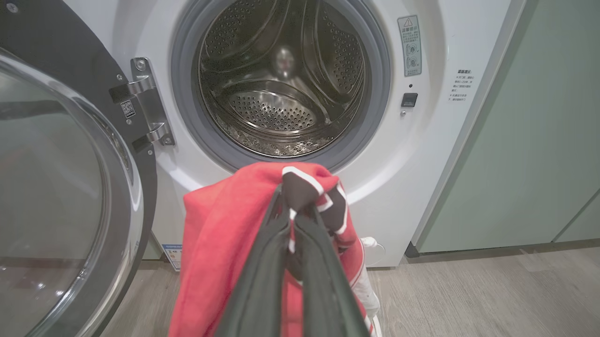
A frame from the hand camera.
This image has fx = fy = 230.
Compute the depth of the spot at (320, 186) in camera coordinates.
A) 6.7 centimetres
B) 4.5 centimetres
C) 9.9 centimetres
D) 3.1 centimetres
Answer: C
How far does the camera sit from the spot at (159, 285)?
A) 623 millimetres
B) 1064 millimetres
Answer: A
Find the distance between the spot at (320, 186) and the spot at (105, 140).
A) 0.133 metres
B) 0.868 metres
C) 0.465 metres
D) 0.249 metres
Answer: D
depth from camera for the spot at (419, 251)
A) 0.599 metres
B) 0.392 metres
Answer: A
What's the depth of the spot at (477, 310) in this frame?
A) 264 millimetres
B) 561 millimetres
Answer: B
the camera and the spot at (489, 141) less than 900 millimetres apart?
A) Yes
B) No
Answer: A
